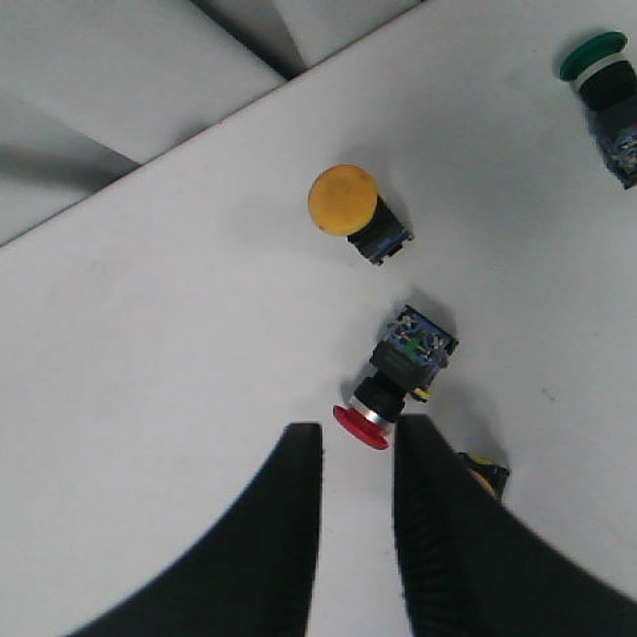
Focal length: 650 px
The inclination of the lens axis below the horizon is 65°.
